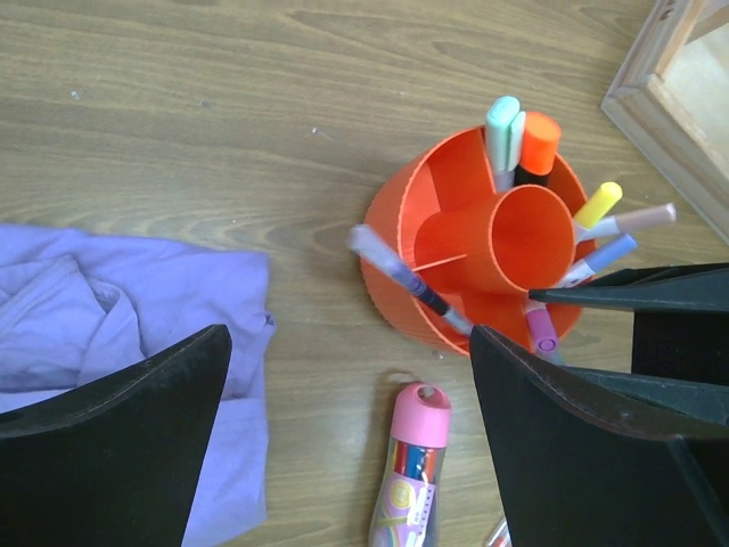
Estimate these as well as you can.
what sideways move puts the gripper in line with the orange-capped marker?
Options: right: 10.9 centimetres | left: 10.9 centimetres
right: 10.9 centimetres
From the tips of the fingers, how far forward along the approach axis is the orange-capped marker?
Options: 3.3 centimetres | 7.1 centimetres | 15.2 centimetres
15.2 centimetres
